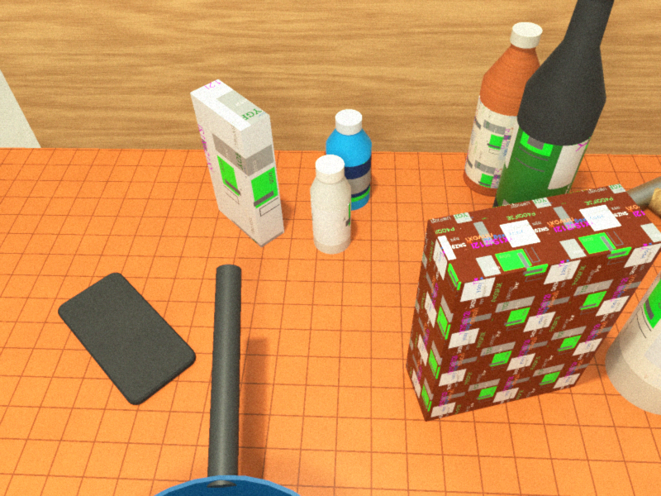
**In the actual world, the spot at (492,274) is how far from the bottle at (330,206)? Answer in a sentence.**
The distance from the spot at (492,274) to the bottle at (330,206) is 26.6 cm.

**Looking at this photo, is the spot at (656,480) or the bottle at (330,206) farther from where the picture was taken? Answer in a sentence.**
Of the spot at (656,480) and the bottle at (330,206), the one farther from the camera is the bottle at (330,206).

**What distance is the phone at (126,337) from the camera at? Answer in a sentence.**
Measured from the camera, the phone at (126,337) is 59.3 cm away.

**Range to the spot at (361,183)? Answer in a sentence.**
The spot at (361,183) lies at roughly 68.7 cm from the camera.

